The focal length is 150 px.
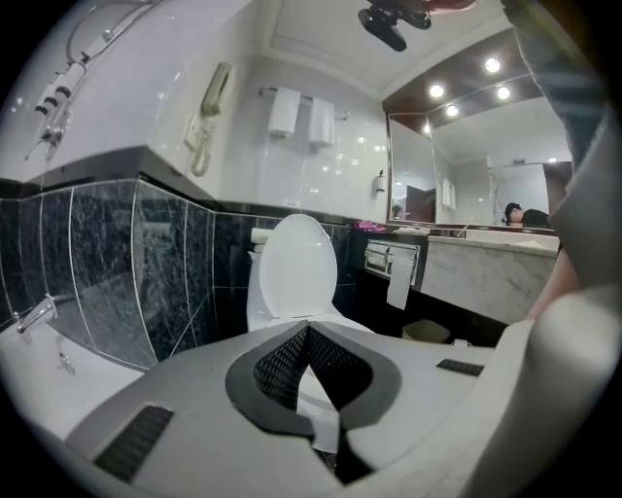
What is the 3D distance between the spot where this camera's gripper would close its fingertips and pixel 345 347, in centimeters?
4.4

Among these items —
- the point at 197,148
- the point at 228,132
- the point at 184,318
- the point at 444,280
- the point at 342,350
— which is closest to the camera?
the point at 342,350

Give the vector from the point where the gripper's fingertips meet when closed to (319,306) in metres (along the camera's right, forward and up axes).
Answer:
(0.035, 0.542, -0.222)

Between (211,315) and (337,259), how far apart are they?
83.1cm

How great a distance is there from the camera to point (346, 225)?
96.5cm

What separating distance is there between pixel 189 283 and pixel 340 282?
0.874 meters

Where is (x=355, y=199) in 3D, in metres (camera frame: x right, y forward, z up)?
(0.313, 0.967, 0.331)

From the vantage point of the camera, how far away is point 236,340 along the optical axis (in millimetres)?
73

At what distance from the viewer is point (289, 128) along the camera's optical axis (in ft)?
2.164

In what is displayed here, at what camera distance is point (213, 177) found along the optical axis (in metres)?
0.568

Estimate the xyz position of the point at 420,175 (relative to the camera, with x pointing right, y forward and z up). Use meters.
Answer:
(0.946, 1.012, 0.619)

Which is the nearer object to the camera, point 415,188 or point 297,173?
point 297,173

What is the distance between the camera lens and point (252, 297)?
0.631 m

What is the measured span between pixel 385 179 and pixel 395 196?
0.161 metres

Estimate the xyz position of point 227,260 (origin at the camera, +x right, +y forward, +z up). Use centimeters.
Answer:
(-44.6, 73.7, -6.9)

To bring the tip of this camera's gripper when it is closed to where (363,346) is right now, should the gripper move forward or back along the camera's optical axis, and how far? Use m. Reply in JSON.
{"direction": "back", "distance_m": 0.043}

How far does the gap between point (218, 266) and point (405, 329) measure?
1.104 m

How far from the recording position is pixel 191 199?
0.397m

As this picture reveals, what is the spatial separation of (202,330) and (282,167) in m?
0.913

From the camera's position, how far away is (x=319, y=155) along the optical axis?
2.748 feet

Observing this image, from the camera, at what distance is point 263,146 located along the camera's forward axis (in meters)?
0.719

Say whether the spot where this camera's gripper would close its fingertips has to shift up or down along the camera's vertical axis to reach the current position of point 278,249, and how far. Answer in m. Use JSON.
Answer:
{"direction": "up", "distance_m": 0.045}

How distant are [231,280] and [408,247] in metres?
0.904

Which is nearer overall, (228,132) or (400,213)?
(228,132)

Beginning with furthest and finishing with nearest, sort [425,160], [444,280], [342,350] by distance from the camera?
[425,160]
[444,280]
[342,350]

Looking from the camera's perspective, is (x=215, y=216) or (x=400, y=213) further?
(x=400, y=213)

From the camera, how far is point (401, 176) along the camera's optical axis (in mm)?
1043
